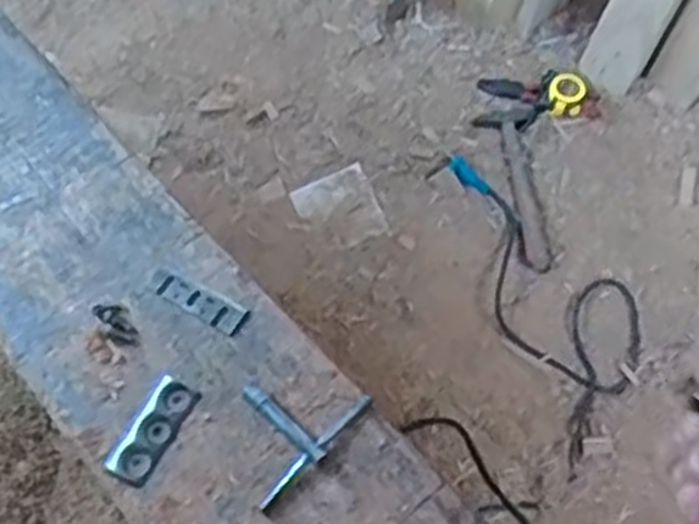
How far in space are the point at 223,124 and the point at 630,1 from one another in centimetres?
65.5

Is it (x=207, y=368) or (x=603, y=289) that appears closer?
(x=207, y=368)

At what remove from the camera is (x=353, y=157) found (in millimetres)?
1520

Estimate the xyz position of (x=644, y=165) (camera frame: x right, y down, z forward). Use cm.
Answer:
(44.4, -14.6, 148.0)

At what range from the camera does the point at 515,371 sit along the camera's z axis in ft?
4.402

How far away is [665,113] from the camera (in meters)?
1.498

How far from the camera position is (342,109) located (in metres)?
1.561

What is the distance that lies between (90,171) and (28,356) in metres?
0.166

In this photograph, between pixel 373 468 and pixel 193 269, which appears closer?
pixel 373 468

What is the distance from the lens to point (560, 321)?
1367mm

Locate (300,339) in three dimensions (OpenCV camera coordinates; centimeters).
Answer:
(-3.6, 5.6, 70.8)

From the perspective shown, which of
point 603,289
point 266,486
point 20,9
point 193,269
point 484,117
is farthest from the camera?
point 20,9

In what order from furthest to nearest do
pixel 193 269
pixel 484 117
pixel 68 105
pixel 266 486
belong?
pixel 484 117, pixel 68 105, pixel 193 269, pixel 266 486

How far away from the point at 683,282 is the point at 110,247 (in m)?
0.888

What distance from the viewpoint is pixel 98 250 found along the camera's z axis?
75.8 cm

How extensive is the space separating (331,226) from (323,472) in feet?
2.811

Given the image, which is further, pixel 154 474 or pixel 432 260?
pixel 432 260

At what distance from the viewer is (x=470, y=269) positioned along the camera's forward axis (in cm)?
141.5

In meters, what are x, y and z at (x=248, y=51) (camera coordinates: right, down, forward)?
(-0.170, -0.354, 1.632)

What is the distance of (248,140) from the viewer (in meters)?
1.549

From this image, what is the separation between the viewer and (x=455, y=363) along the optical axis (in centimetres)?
135.7

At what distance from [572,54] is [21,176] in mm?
1032

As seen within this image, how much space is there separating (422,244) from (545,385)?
274 mm
